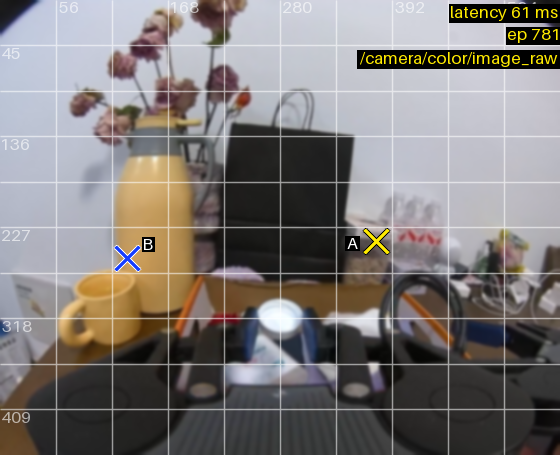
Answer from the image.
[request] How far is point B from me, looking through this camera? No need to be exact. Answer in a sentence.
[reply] That's 0.35 meters.
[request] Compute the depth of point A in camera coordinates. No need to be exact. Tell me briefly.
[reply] About 0.51 meters.
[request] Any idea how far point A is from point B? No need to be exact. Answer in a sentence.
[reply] That's roughly 0.46 meters.
